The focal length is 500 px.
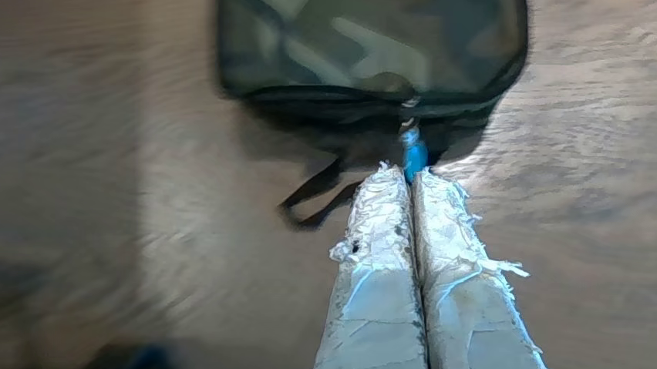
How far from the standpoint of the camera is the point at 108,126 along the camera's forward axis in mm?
720

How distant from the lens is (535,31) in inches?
25.44

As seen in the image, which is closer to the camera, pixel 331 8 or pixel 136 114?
pixel 331 8

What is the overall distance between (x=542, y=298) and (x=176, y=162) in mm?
515

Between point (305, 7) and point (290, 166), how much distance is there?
0.227 meters

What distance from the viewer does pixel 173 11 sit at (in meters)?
0.726

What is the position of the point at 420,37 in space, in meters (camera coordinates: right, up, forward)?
(0.092, 0.144, 0.497)

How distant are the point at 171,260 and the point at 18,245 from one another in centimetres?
22.3

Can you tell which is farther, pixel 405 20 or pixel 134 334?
pixel 134 334

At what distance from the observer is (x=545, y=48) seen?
25.29 inches

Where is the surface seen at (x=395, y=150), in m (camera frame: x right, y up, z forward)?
(0.087, 0.042, 0.646)

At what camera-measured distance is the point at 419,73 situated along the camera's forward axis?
49.3 cm

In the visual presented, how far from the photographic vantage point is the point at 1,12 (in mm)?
764

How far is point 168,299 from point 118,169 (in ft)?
0.633

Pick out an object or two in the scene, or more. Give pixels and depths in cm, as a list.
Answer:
- camouflage bag [372, 14]: 50.3 cm

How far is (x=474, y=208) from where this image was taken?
2.066ft

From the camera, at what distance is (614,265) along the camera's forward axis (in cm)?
59.5
